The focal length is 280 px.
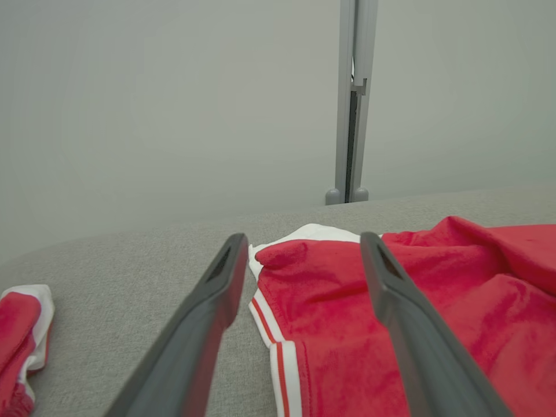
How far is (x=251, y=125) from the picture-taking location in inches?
25.72

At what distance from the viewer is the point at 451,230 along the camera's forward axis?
0.267 metres

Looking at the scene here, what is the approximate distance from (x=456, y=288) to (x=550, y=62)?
768mm

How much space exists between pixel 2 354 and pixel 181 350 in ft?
0.707

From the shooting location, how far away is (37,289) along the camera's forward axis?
0.844 ft

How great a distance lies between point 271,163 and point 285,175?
4.8 centimetres

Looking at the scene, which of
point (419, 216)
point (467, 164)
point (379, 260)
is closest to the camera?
point (379, 260)

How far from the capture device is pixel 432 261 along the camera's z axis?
232 millimetres

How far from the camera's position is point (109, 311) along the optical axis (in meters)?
0.262

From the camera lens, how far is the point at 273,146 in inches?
26.79

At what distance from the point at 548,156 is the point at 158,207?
1089mm

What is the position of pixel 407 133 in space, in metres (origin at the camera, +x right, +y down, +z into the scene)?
(0.322, -0.188, 0.679)

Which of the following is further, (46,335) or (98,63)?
(98,63)

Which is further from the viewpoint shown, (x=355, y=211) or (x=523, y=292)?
(x=355, y=211)

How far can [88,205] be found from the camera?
71.2cm

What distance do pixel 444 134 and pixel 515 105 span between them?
0.645 ft

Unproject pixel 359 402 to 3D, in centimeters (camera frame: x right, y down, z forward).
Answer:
(4.7, 11.4, 15.5)

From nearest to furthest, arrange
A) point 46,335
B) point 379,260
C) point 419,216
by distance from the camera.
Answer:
point 379,260 → point 46,335 → point 419,216

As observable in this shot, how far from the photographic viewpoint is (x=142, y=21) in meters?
0.551

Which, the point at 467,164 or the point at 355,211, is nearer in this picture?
the point at 355,211

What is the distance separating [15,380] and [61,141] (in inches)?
23.23

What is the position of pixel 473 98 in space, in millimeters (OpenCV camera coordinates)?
(476, -272, 643)

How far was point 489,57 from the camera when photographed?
1.969ft
